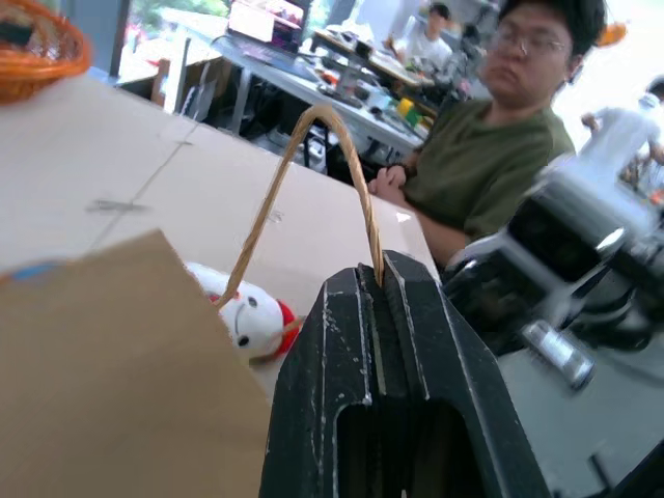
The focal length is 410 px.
**Question:** Is pixel [598, 43] at less than 22 in from the camera? True or false?
**Answer:** False

**Question:** Is pixel [493, 46] at less than 20 in from the camera? True or false?
**Answer:** False

**Question:** Is pixel [404, 211] at less than 70 in from the camera? True or false?
**Answer:** True

**Question:** Is pixel [471, 119] at less than 80 in from the camera? True or false?
**Answer:** True

**Question:** Is pixel [383, 114] at less than 40 in from the camera? True or false?
**Answer:** False

**Question:** Is pixel [474, 196] at less than 50 in from the camera? True or false?
**Answer:** True

**Question:** Tell me the distance from the camera to pixel [405, 276].
**Answer:** 3.0 in

**Question:** need distance pixel [405, 276] to pixel [404, 211]
**Answer:** 26.3 in

